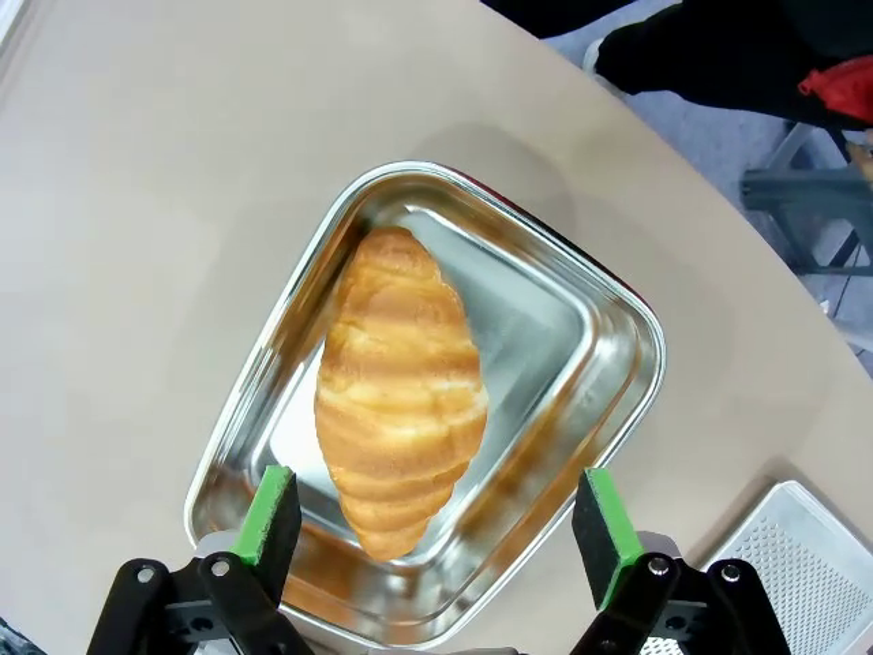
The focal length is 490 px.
Give your best guess for how wide the croissant is. Measure in centimeters. A rough figure will do. Roughly 7 cm
How far is the steel tray from me, looking through this camera? Measure in centimeters. A rough figure will do. Roughly 21 cm
